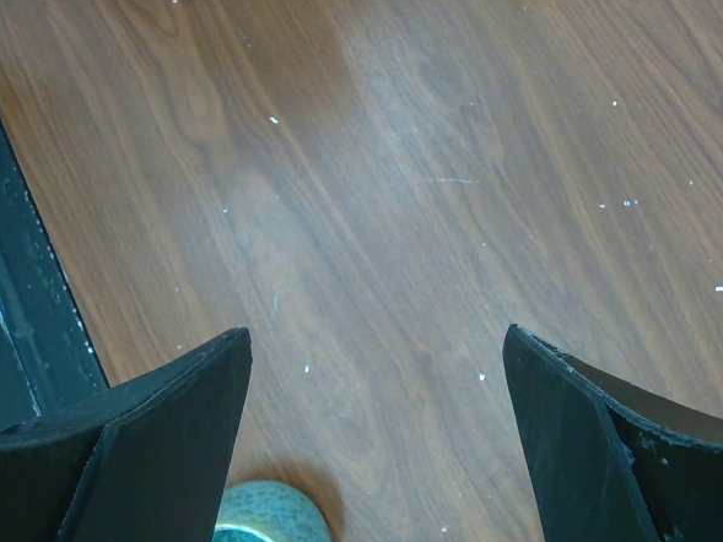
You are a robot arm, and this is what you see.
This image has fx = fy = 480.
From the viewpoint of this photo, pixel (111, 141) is 17.3 inches away.
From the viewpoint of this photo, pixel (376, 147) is 16.0 inches away.
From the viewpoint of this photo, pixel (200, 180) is 16.7 inches away.
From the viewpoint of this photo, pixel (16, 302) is 17.0 inches away.
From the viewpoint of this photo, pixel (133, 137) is 17.2 inches away.
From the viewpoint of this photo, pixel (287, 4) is 17.0 inches away.
